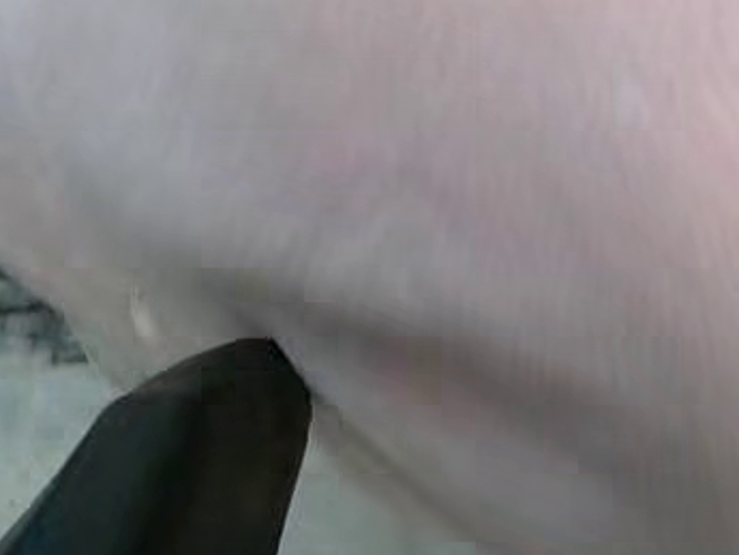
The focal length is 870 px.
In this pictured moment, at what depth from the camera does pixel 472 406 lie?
0.07 metres

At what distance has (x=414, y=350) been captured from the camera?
2.75 inches

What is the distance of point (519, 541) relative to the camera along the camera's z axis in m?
0.07

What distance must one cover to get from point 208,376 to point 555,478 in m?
0.03

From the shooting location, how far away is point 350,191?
70 millimetres

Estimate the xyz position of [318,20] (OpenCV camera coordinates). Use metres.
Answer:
(-0.004, -0.019, 0.067)

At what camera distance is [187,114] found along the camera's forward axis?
7.6 centimetres

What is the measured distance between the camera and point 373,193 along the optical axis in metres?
0.07

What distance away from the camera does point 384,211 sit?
0.07 meters

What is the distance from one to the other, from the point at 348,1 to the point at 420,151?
12mm

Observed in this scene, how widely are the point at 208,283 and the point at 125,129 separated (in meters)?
0.01

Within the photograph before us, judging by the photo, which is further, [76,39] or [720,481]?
[76,39]

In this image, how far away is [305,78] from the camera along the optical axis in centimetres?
6.9

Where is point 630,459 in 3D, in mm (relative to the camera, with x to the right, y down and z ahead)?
(19, 13, 60)

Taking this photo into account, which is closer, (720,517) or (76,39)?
(720,517)

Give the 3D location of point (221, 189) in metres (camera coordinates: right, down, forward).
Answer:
(-0.012, -0.007, 0.076)

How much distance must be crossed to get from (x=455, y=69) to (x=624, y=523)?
0.04 m

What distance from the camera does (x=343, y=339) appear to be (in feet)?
0.24
